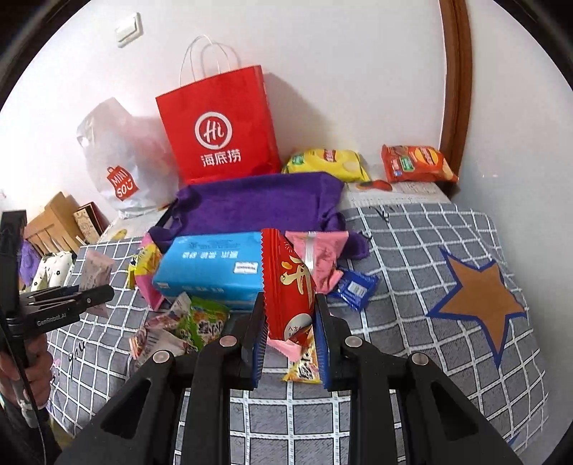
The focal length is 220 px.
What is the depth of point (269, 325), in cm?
9.0
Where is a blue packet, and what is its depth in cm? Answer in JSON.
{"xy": [355, 286], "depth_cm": 25.2}
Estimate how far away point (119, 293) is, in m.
0.296
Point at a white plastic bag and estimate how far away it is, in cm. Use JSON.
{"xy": [118, 161], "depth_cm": 37.1}
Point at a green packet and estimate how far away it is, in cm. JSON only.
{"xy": [204, 318], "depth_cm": 21.1}
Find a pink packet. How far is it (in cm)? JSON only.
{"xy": [319, 258], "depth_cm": 24.8}
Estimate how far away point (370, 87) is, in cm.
40.1
